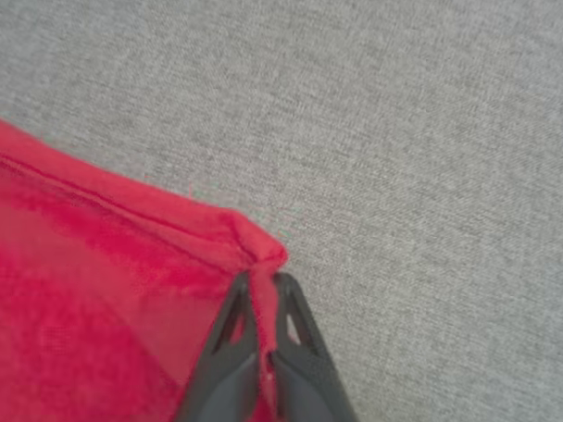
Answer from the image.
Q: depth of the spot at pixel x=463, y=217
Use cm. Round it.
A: 15 centimeters.
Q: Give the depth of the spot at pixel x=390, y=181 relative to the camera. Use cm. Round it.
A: 15 centimeters.
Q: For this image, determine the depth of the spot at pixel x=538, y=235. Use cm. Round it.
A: 15 centimeters.
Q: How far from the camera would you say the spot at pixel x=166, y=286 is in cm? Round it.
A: 13 centimeters.
